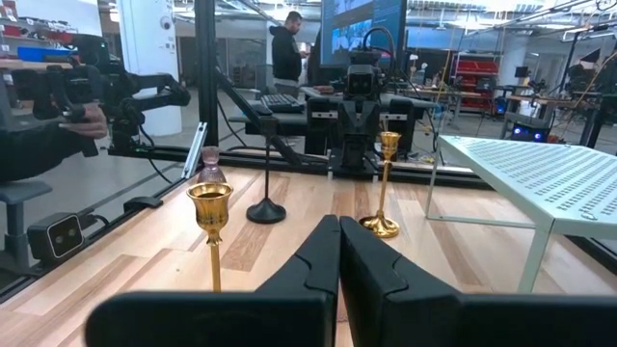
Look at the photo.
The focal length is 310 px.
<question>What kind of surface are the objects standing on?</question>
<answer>They are standing on a wooden tabletop.</answer>
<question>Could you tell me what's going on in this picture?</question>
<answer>A dark gripper reaches over a wooden table holding two gold candlestick-like holders, a black stand and a pale perforated metal rack, with robotic equipment and a person in the background.</answer>
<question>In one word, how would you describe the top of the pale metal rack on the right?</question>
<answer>Perforated</answer>
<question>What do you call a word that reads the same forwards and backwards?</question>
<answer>It is called a palindrome.</answer>
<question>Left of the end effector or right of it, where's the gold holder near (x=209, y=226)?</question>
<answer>left</answer>
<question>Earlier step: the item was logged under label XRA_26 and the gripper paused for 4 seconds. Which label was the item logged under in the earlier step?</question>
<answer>Label XRA_26</answer>
